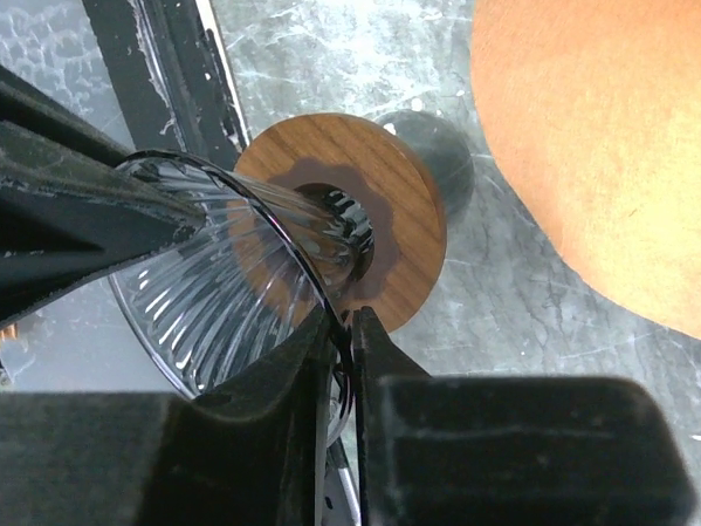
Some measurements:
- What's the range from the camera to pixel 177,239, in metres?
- 0.174 metres
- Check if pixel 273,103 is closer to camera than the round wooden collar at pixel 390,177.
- Nope
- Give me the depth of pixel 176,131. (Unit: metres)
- 0.378 metres
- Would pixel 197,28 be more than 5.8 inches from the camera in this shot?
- Yep
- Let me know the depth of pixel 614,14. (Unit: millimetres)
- 89 millimetres
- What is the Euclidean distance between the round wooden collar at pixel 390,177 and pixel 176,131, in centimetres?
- 27.0 centimetres
